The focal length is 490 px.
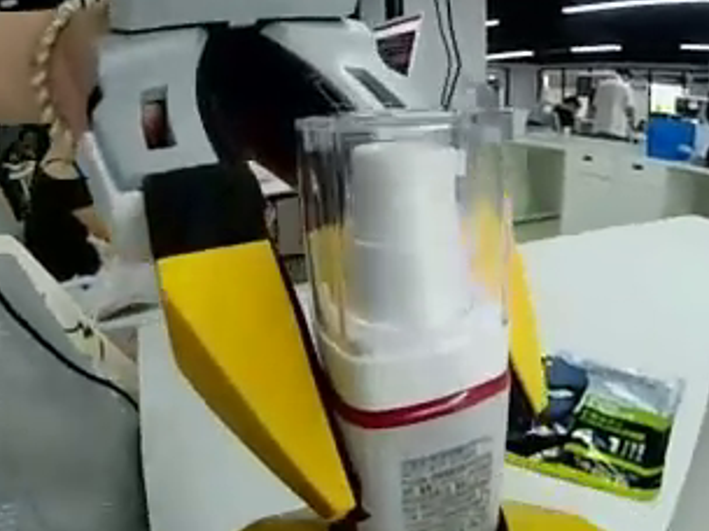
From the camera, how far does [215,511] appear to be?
26.8 centimetres

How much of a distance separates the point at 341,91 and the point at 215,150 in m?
0.046

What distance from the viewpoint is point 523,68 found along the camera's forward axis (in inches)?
210.35

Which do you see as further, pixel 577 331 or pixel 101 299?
pixel 101 299

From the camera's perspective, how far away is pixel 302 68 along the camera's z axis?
0.447 ft

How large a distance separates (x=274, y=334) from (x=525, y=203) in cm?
405.5

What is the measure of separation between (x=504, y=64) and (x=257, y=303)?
6.164 metres

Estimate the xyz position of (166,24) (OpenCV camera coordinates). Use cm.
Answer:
(-5.4, -6.7, 11.9)

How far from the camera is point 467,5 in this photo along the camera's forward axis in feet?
15.401

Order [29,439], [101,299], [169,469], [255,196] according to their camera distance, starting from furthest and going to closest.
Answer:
[101,299]
[169,469]
[29,439]
[255,196]

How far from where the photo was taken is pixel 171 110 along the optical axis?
0.349ft

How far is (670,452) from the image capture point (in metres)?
0.268

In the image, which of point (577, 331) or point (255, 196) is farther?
point (577, 331)

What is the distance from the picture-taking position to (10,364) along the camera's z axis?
0.282 meters

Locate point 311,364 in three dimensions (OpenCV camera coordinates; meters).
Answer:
(-0.007, 0.016, 0.081)

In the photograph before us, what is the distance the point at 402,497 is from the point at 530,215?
4104 millimetres

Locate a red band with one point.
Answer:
(404, 413)

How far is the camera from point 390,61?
75.7 cm
